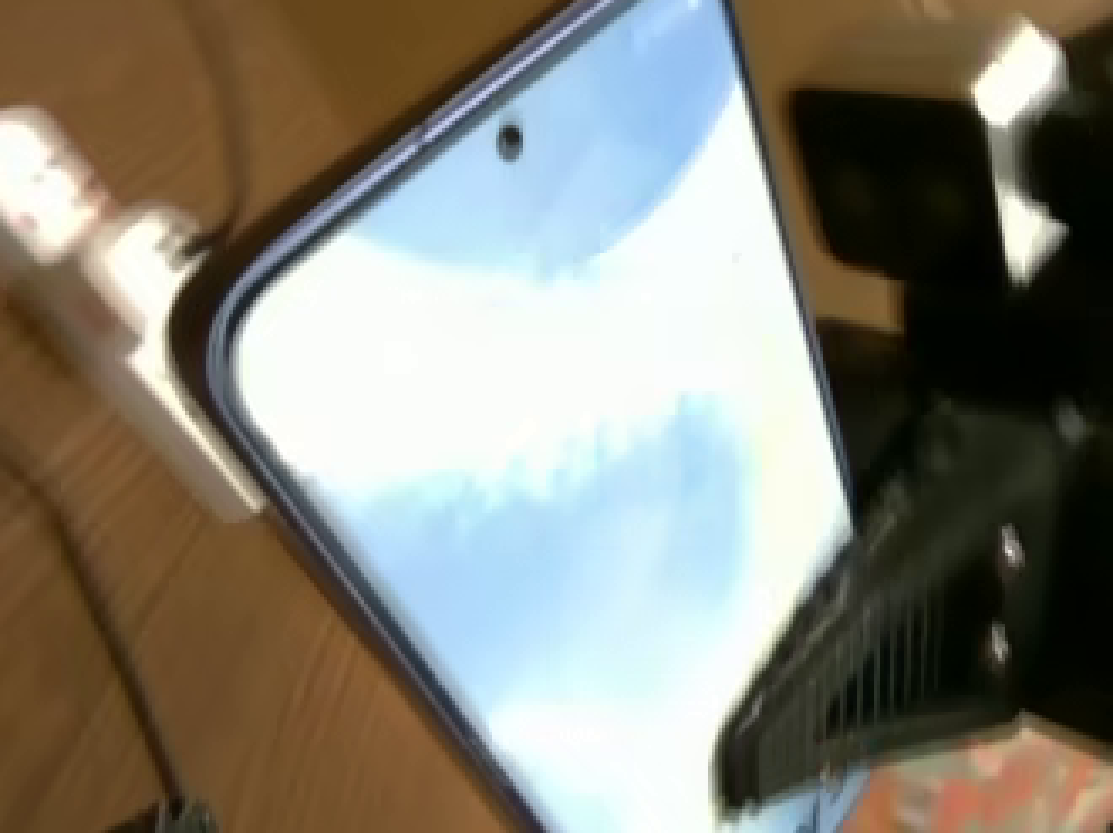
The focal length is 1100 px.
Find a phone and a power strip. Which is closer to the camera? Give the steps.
Phone: at (500, 362), depth ~ 12.2 cm
Power strip: at (89, 261), depth ~ 46.1 cm
Compare the depths: 12.2 < 46.1
Closer: phone
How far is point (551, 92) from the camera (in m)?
0.118
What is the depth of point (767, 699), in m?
0.170
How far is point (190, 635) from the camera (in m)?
0.509
